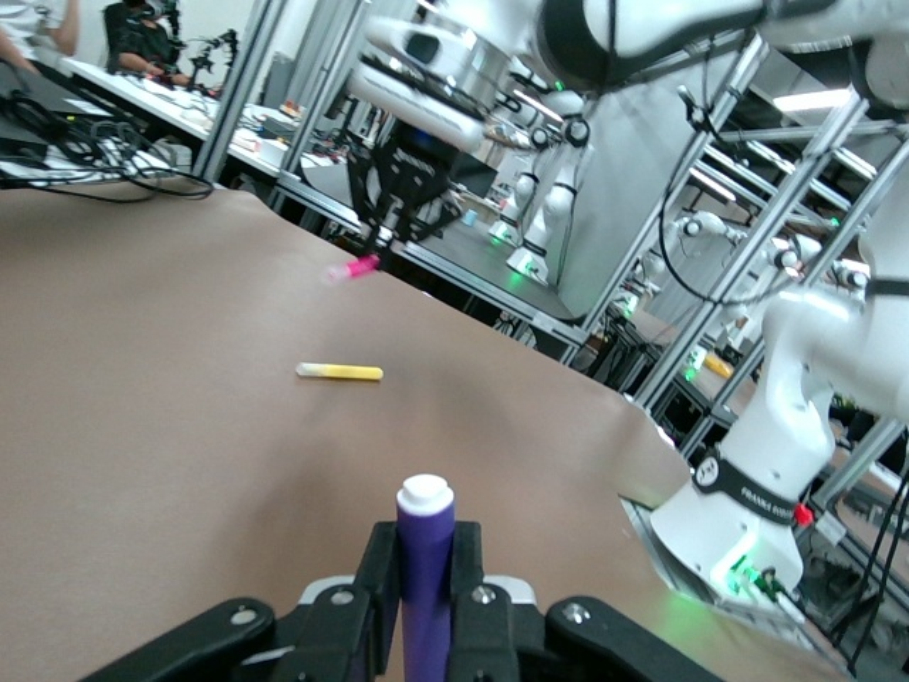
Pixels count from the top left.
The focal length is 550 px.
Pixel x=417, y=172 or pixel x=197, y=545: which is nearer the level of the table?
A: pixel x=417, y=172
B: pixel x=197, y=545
B
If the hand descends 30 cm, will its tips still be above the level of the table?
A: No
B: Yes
A
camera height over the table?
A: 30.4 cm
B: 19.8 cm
A
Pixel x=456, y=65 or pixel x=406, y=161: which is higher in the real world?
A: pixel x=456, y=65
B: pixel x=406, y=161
A
